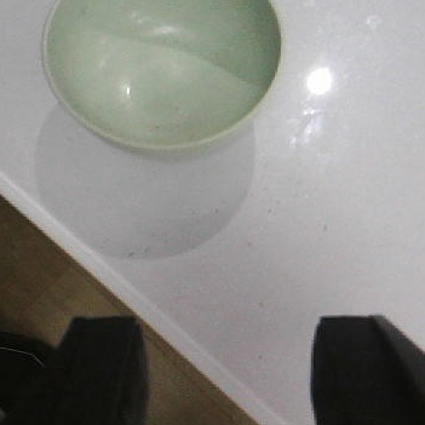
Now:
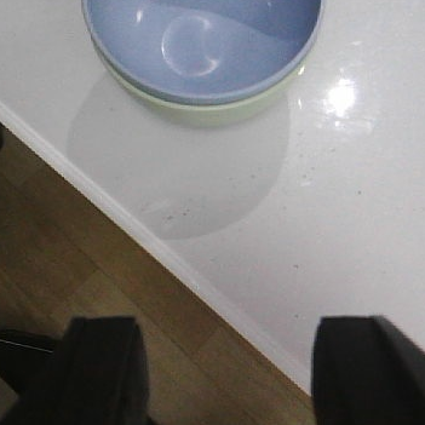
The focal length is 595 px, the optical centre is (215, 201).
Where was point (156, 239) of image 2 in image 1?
[117, 277]
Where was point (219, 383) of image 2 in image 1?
[194, 379]
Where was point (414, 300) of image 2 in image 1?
hidden
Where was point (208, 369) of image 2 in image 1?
[183, 366]
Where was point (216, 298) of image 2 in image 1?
[178, 339]
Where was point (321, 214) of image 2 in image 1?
[286, 250]
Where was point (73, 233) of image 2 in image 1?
hidden
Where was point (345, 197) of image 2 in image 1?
[311, 232]
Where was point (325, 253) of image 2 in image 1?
[290, 291]
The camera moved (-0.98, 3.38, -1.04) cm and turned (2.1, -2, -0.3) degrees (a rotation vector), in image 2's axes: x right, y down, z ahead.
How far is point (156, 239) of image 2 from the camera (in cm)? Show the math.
In image 1: (117, 277)
Lens distortion: small
Corrected for the turn = (117, 277) rotated by (-2.1, 2, 0.3) degrees = (137, 298)
Parallax in y = 298 - 239 = 59 px
Pixels from centre = 298 - 201 = 97 px
Depth = (focal length * move down - pixels from centre * move ahead) / parallax = (595 * 3.38 - 97 * (-1.04)) / 59 = (2011.1 - (-100.88)) / 59 = 2111.98 / 59 = 35.8 cm
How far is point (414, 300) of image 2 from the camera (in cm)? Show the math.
In image 1: hidden, so can't triangulate
Depth ~ 33.7 cm
